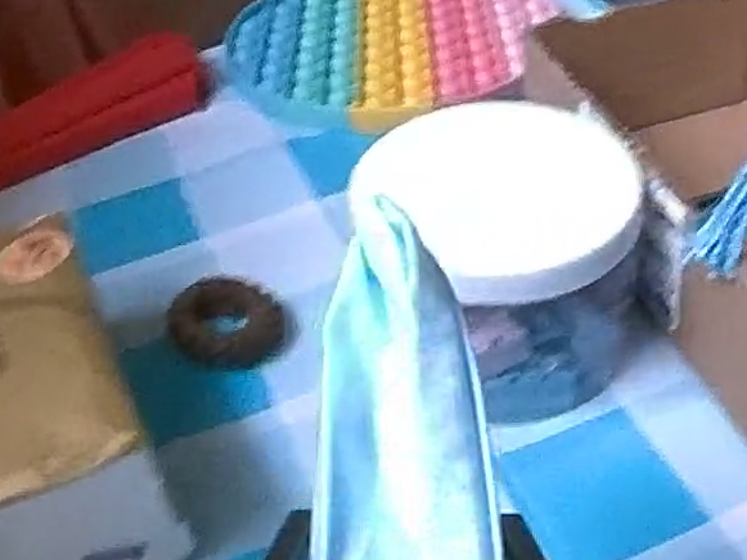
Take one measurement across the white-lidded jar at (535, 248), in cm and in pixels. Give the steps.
Actual size ≈ 11.4 cm
Endpoints: (445, 107), (615, 372)
Apparent size = sqrt((615 - 445)^2 + (372 - 107)^2) = 315 px
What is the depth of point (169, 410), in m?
0.35
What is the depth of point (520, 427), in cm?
32.9
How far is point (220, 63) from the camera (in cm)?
54.5
